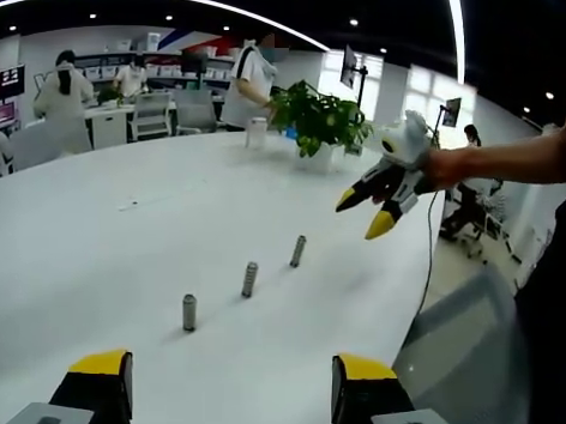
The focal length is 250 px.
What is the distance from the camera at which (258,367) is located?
24.6cm

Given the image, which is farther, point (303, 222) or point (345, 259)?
point (303, 222)

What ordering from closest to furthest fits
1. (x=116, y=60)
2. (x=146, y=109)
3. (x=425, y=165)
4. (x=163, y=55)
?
(x=425, y=165) → (x=146, y=109) → (x=116, y=60) → (x=163, y=55)

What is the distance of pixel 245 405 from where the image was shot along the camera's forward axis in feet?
0.657

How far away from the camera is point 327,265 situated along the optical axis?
451 mm

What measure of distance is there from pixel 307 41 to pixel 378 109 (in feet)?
7.847

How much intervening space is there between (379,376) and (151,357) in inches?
9.76

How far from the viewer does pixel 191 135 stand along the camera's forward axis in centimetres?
120.6

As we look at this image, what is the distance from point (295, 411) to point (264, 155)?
38.16 inches

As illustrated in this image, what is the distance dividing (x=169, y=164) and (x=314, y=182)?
48.4 centimetres

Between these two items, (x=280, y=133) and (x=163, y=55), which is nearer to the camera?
(x=280, y=133)

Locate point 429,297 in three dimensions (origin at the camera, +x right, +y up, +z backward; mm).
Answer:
(1184, -614, -1673)

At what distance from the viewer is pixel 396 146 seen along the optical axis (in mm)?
335

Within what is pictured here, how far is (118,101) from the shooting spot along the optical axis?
2.766 metres

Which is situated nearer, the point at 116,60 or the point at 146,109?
the point at 146,109

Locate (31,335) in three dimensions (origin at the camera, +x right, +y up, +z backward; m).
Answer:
(-0.307, -0.148, -0.168)

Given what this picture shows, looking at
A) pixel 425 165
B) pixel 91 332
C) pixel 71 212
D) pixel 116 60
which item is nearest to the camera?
pixel 91 332

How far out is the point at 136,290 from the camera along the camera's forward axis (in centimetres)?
29.7

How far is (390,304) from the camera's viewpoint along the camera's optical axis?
0.388 meters

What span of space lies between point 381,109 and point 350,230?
18.789ft

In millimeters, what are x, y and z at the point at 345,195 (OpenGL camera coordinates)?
(100, 27, -395)

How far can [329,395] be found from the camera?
0.227 metres

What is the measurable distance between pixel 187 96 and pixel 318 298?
96.10 inches
